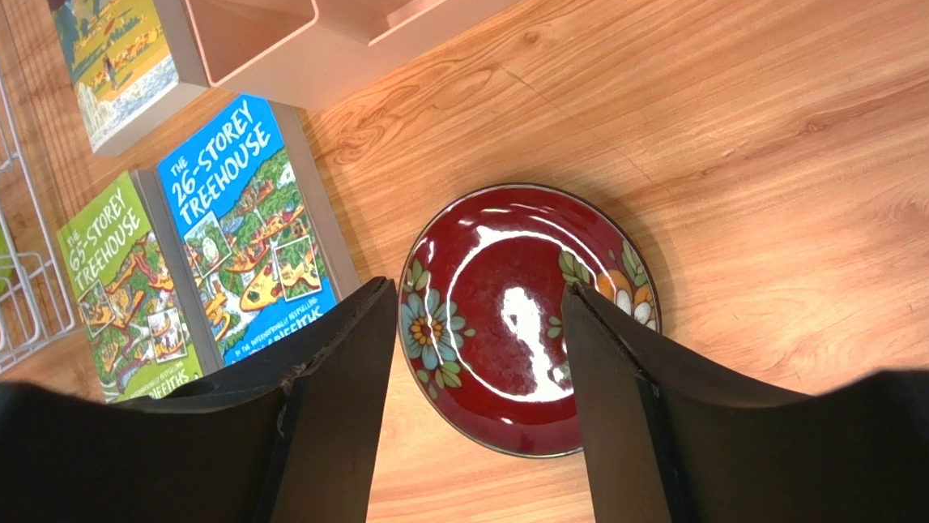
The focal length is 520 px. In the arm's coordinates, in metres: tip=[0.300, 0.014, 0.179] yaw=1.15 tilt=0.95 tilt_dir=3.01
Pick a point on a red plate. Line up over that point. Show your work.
Red plate: at (518, 240)
Where the gripper would land: (584, 262)
Gap right in the picture ~ -0.038 m
Gap up in the picture ~ 0.012 m
Picture right, in the arm's axes = (cos(yaw), sin(yaw)) = (cos(1.15), sin(1.15)) = (0.408, 0.913)
Picture up, in the arm's axes = (-sin(yaw), cos(yaw)) = (-0.913, 0.408)
Move = gap right * picture right + gap up * picture up = -0.038 * (0.408, 0.913) + 0.012 * (-0.913, 0.408) = (-0.026, -0.030) m
New position = tip + move = (0.300, 0.014) + (-0.026, -0.030) = (0.274, -0.016) m
Distance to move = sqrt((-0.026)**2 + (-0.030)**2) = 0.040 m
Lined up already (within 0.02 m)? 0.040 >= 0.02, so no
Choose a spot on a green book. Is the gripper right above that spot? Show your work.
Green book: at (133, 325)
Where the gripper would land: (584, 262)
Gap right in the picture ~ -0.370 m
Gap up in the picture ~ -0.055 m
Picture right, in the arm's axes = (cos(yaw), sin(yaw)) = (cos(1.15), sin(1.15)) = (0.408, 0.913)
Picture up, in the arm's axes = (-sin(yaw), cos(yaw)) = (-0.913, 0.408)
Move = gap right * picture right + gap up * picture up = -0.370 * (0.408, 0.913) + (-0.055) * (-0.913, 0.408) = (-0.101, -0.360) m
New position = tip + move = (0.300, 0.014) + (-0.101, -0.360) = (0.199, -0.346) m
Distance to move = sqrt((-0.101)**2 + (-0.360)**2) = 0.374 m
Lined up (within 0.02 m)? 0.374 >= 0.02, so no
